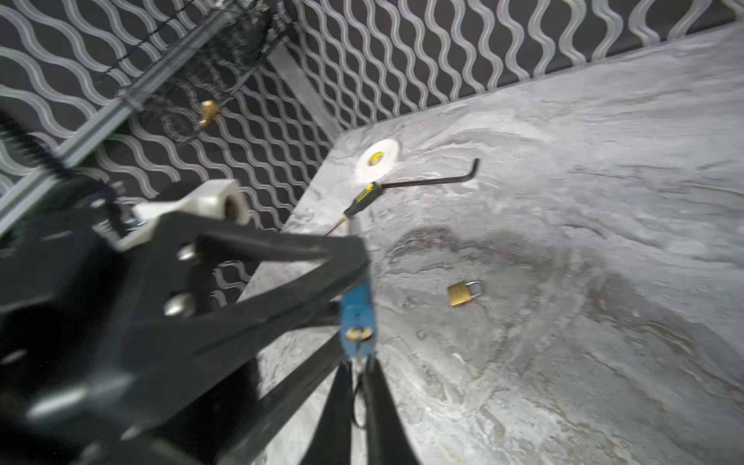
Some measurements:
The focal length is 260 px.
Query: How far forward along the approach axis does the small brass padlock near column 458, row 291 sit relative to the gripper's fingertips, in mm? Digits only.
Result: 188
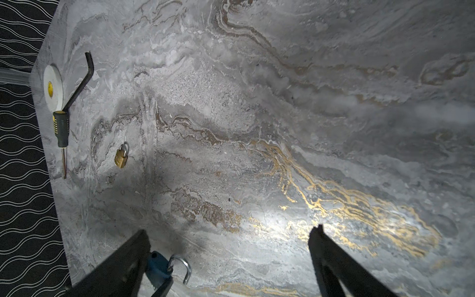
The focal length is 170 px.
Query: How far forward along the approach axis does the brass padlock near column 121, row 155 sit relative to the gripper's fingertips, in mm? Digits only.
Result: 203
